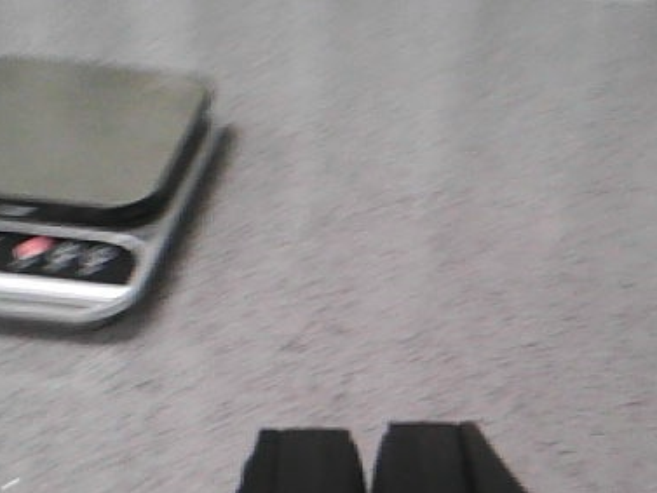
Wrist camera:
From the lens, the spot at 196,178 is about 18.6 in away.
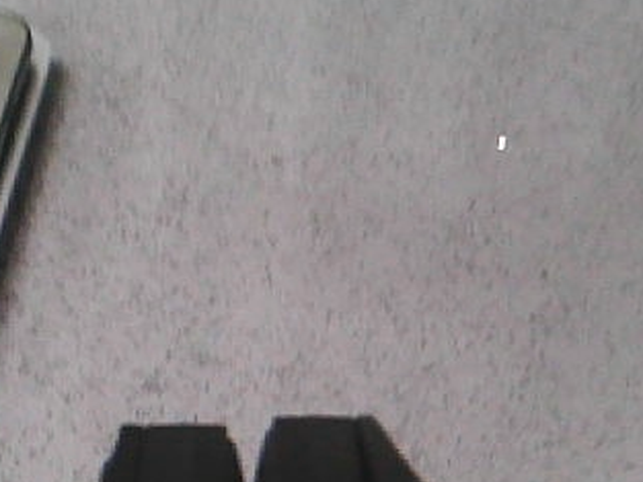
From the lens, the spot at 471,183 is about 18.1 in away.
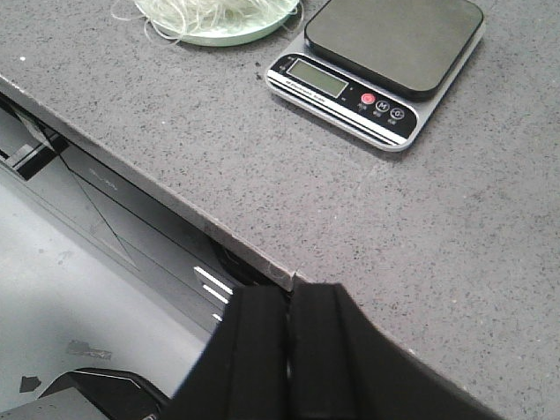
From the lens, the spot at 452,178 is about 14.6 in away.
